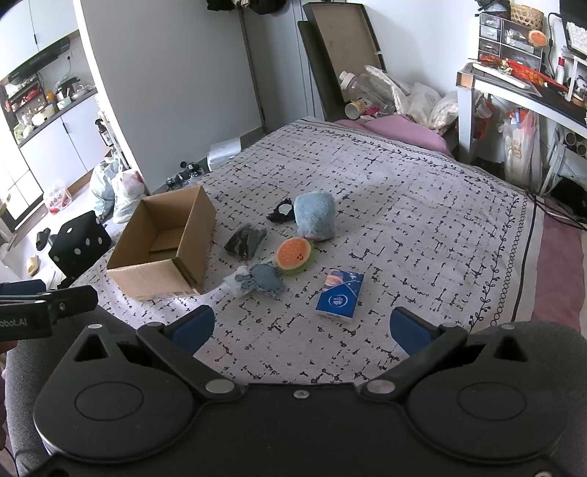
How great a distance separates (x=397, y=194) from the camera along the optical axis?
52.0 centimetres

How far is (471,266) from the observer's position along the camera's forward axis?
14.95 inches

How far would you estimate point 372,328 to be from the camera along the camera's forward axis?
346 mm

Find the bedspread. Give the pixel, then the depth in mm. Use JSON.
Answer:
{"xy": [422, 206], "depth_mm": 487}

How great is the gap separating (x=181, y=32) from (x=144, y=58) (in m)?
0.26

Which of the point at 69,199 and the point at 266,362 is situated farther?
the point at 69,199

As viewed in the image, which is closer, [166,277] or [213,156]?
[166,277]

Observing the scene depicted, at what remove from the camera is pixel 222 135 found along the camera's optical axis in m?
1.62

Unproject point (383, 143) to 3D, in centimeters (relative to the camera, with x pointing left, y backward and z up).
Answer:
(-21.4, -65.6, 25.6)

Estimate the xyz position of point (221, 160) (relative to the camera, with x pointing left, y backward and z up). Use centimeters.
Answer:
(44.9, -144.1, 45.8)

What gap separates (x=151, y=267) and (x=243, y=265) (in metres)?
0.16

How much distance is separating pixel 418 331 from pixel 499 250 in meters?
0.43

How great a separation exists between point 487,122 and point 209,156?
1381 mm

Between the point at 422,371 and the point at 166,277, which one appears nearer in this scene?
the point at 422,371

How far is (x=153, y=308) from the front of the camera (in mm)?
426

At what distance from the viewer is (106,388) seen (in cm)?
4.5

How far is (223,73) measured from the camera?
1.39 m

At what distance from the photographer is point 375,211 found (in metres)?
0.50
